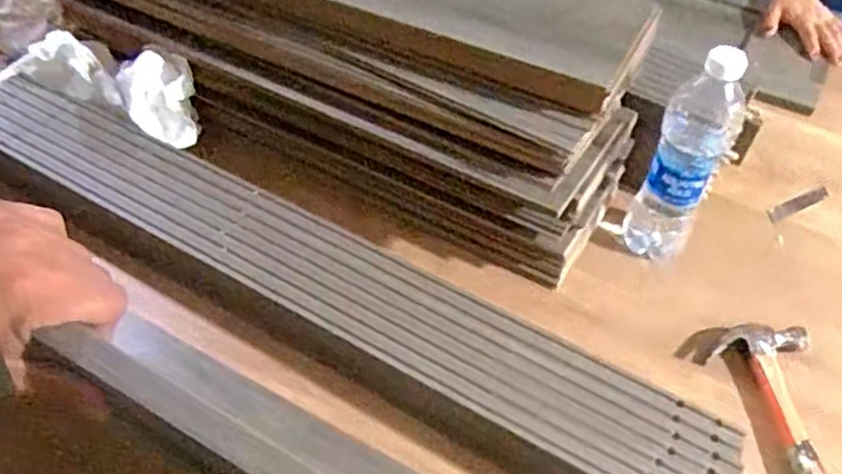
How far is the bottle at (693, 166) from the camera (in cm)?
68.4
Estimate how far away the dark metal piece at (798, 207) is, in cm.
82.0
